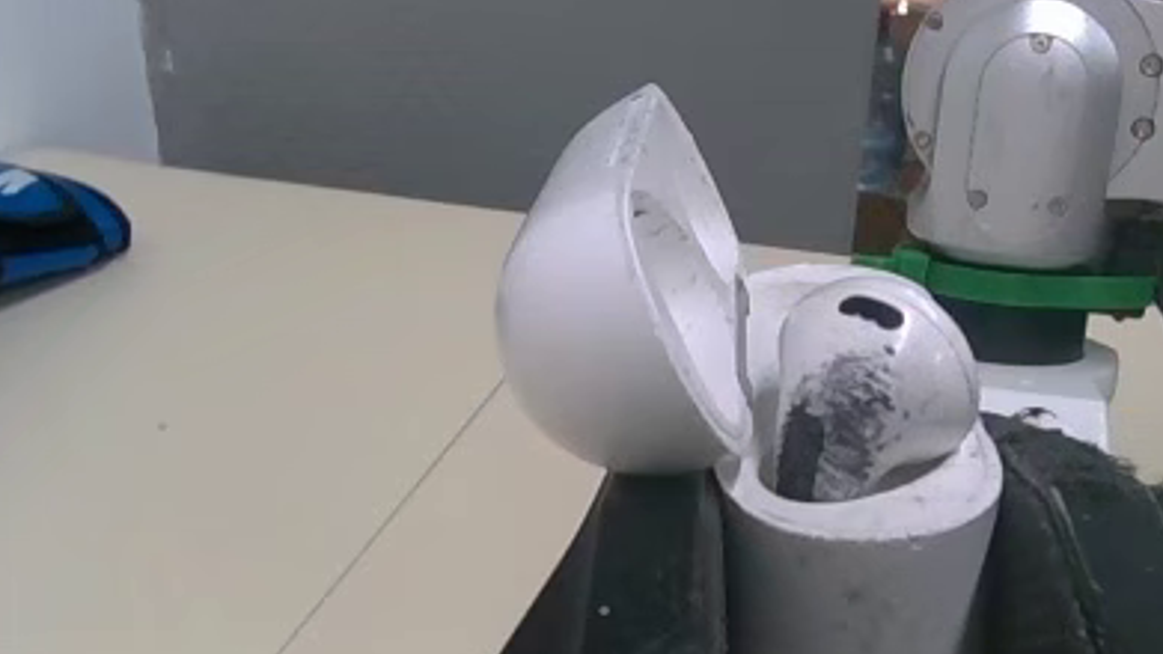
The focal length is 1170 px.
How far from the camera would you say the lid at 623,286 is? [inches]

roughly 2.9 in

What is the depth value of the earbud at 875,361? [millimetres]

roughly 82 mm

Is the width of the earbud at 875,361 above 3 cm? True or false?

false

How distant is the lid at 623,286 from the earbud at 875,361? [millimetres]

roughly 20 mm

